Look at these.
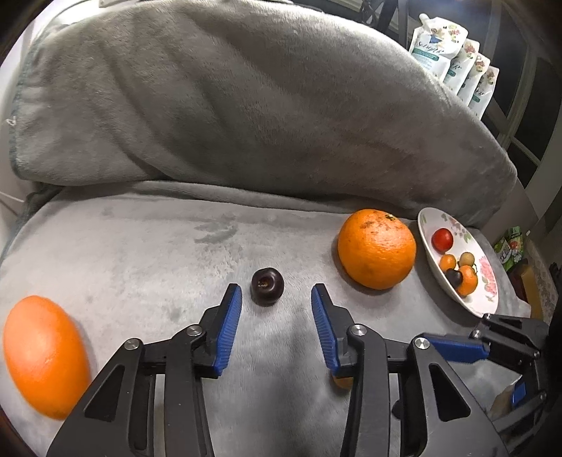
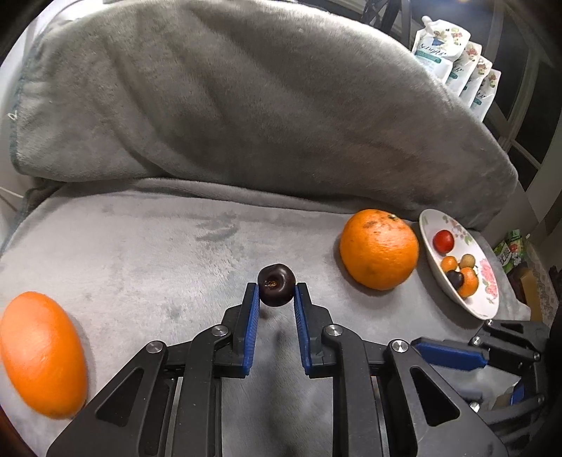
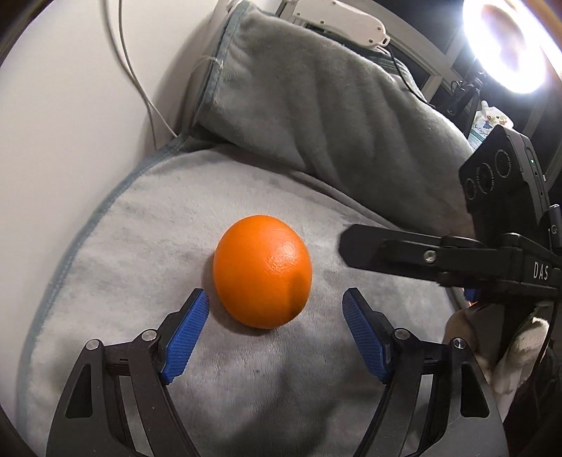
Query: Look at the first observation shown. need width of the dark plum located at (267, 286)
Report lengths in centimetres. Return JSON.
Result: {"result_cm": 2.3}
